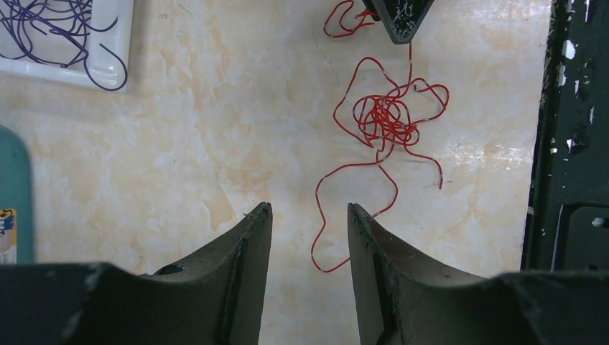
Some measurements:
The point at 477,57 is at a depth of 21.3 centimeters.
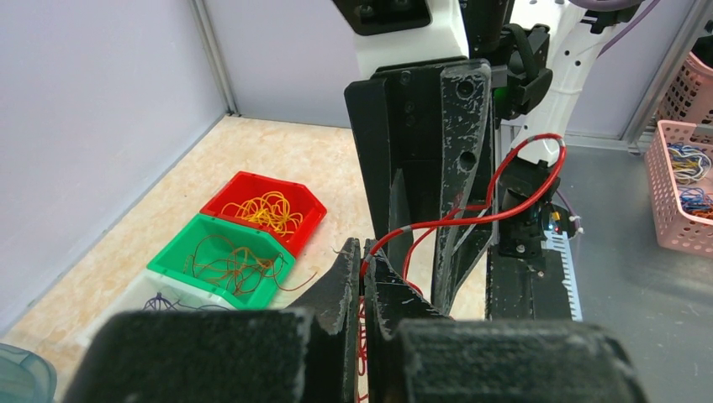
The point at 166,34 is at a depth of 80.1 centimeters.
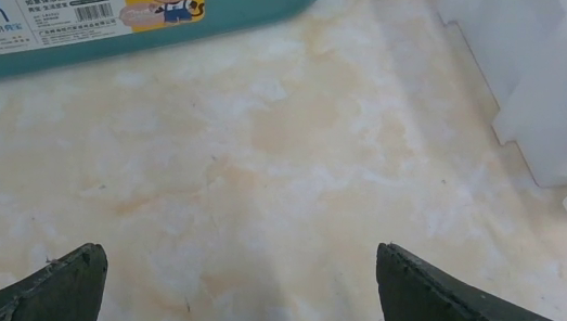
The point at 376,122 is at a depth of 25.8 centimeters.
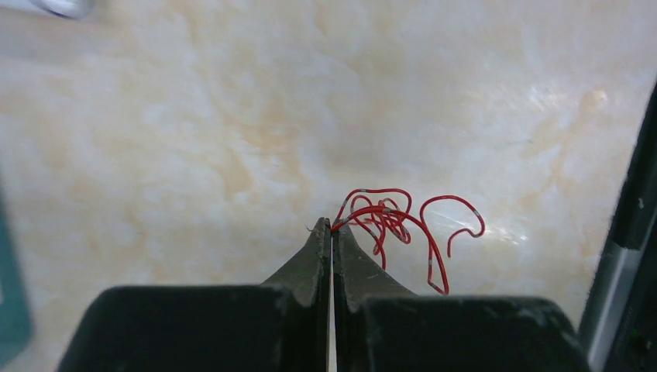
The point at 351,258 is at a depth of 9.9 centimeters.
